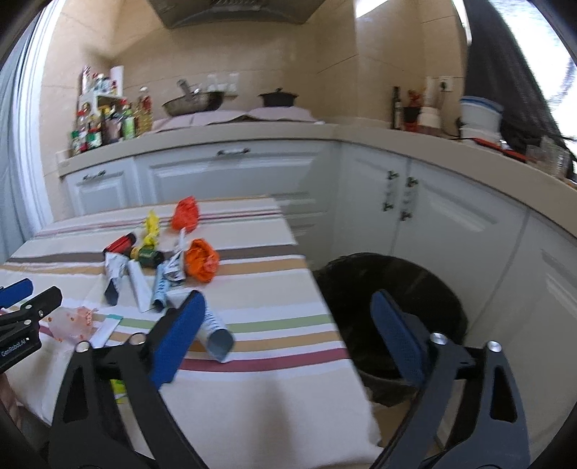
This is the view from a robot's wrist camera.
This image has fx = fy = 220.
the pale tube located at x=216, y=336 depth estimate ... 135 mm
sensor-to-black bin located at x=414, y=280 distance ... 378 mm
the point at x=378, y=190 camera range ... 647 mm
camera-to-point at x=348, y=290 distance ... 425 mm
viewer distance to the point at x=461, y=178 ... 347 mm
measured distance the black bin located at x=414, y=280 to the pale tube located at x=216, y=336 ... 381 mm
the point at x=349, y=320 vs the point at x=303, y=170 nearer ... the point at x=349, y=320
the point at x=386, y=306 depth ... 92 mm
